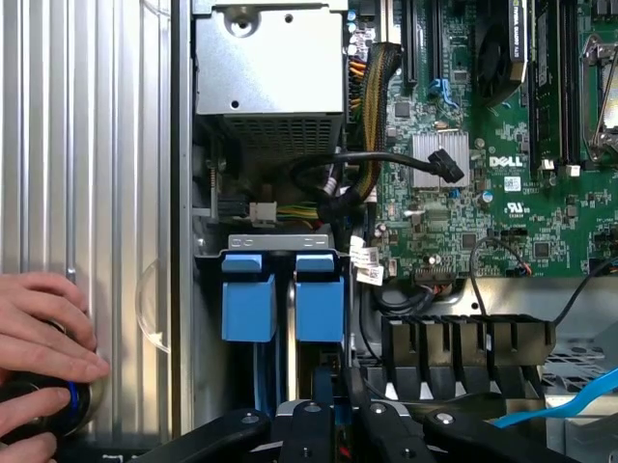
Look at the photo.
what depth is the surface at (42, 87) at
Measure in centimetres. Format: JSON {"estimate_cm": 33.9}
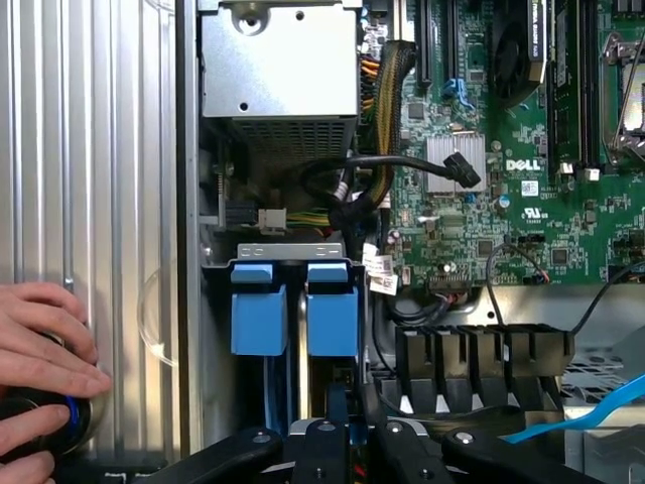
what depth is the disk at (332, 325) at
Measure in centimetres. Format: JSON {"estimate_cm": 17.0}
